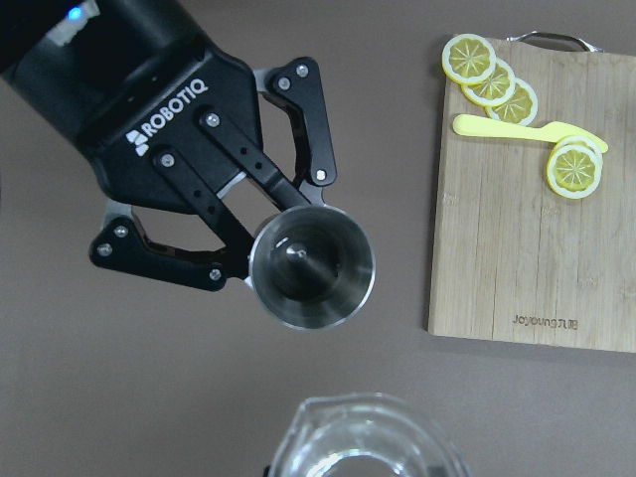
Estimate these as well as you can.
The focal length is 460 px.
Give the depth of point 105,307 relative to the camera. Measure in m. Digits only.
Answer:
0.473
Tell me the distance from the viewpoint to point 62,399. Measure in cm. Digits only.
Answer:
46.1
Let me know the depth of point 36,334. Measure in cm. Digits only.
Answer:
46.6
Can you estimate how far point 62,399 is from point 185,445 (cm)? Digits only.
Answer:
13.2
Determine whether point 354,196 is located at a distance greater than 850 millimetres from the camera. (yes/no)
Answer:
no
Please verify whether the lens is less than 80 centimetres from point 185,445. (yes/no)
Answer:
yes
